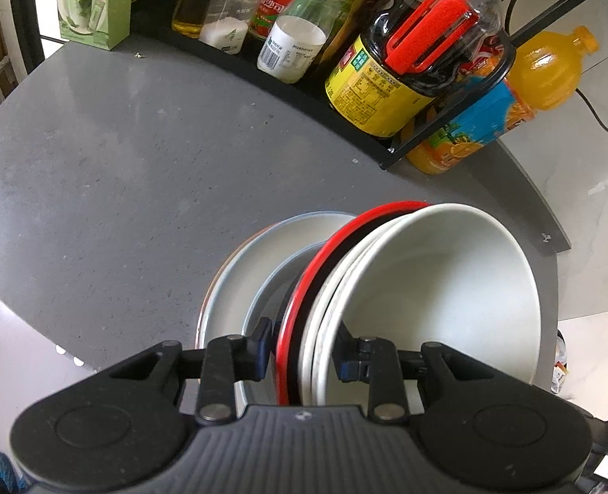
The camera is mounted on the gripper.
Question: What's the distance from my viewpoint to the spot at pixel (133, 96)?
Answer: Its depth is about 220 millimetres.

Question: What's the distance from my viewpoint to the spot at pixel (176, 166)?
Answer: Its depth is about 225 millimetres.

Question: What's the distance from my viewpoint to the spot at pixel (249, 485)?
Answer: Its depth is about 38 millimetres.

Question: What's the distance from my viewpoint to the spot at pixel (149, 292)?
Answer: Its depth is about 193 millimetres.

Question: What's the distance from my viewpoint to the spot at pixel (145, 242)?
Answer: Its depth is about 200 millimetres.

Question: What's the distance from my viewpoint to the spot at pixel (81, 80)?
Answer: Its depth is about 199 millimetres.

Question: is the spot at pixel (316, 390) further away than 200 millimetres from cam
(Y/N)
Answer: N

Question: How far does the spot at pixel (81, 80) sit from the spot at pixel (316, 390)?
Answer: I'd say 333 millimetres.

